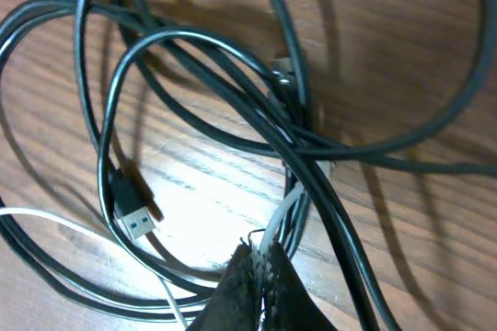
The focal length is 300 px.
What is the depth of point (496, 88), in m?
0.114
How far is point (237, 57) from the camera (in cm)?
11.9
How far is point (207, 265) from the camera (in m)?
0.154
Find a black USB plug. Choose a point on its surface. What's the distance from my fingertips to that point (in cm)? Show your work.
Where the fingertips would meet: at (252, 273), depth ≈ 9.5 cm
Black USB plug: at (132, 212), depth ≈ 14.7 cm
Forward = object depth - fingertip depth = 14.7 - 9.5 = 5.2 cm
Right of the fingertips ≈ -5.9 cm
Down from the fingertips ≈ -1.1 cm
Straight-line distance = √(forward² + right² + down²) = √(5.2² + (-5.9)² + (-1.1)²) = 7.9 cm
